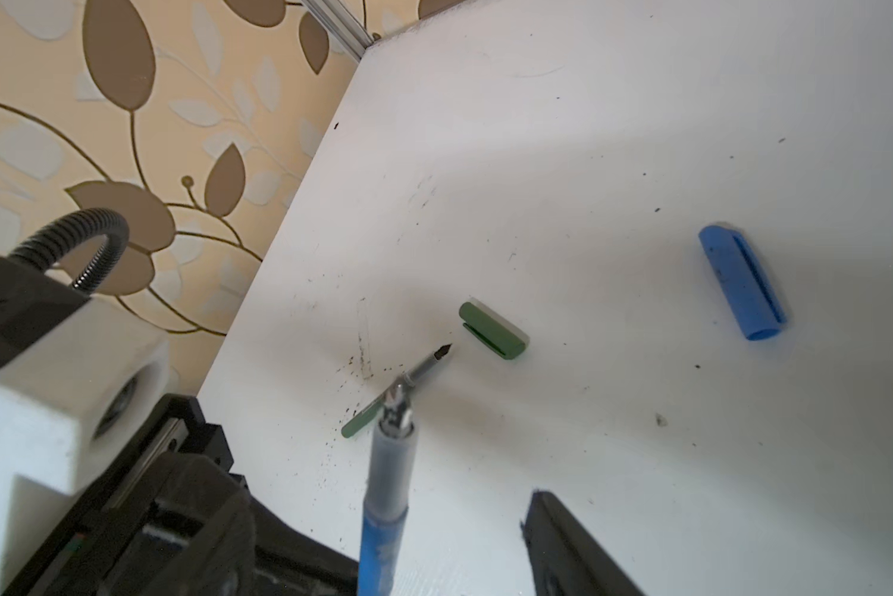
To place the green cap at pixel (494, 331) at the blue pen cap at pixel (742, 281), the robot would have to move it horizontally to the right in the image.
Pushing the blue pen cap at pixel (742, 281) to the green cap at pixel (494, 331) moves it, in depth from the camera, farther
